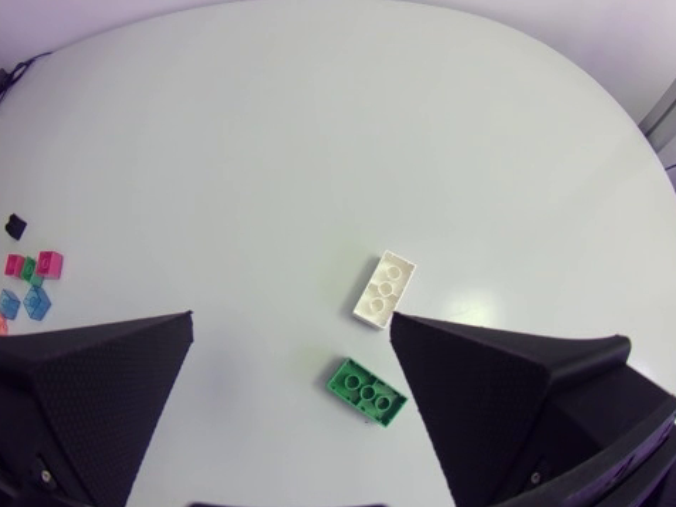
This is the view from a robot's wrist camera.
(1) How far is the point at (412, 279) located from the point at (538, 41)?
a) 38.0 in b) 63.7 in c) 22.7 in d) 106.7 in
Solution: c) 22.7 in
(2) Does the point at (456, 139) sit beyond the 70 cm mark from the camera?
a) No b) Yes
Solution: a) No
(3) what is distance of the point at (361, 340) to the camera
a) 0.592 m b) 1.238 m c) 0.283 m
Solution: c) 0.283 m
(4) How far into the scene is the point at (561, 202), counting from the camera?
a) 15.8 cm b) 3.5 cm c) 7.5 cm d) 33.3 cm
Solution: d) 33.3 cm
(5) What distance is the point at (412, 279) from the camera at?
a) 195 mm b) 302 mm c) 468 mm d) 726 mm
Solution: b) 302 mm
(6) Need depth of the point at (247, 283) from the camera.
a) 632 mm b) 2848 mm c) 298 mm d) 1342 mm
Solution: c) 298 mm
